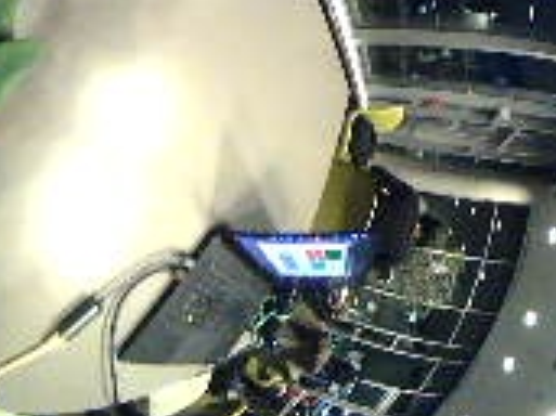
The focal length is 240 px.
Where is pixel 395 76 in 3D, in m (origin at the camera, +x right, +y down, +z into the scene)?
(1.571, -1.536, 2.664)

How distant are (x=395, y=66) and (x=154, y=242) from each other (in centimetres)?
336.9

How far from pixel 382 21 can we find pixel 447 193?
120.78 inches

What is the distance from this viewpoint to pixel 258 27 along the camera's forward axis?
0.305m

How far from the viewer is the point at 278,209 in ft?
1.888

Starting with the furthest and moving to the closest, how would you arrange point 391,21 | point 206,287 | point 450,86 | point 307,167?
point 450,86 → point 391,21 → point 307,167 → point 206,287

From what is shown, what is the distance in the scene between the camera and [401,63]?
8.302 ft

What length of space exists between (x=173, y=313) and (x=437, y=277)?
5210 millimetres

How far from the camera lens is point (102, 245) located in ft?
0.762

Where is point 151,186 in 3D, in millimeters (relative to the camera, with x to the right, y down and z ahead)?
(-143, -16, 259)

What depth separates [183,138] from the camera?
27.2cm

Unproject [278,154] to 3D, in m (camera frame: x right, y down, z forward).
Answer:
(0.001, -0.107, 0.495)

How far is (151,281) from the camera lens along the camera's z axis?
0.317 meters

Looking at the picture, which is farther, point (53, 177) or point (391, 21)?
point (391, 21)

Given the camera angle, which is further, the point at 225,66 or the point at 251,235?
the point at 251,235

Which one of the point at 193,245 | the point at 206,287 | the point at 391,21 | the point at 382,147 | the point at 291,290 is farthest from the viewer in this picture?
the point at 382,147

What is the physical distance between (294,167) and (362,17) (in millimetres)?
2260

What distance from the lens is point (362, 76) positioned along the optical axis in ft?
8.679

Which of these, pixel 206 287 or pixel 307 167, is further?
pixel 307 167

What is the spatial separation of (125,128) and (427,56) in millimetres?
3425

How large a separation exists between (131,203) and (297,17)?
1.496 feet

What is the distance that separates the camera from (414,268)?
444.1 cm

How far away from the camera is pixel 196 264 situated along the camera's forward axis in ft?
1.177
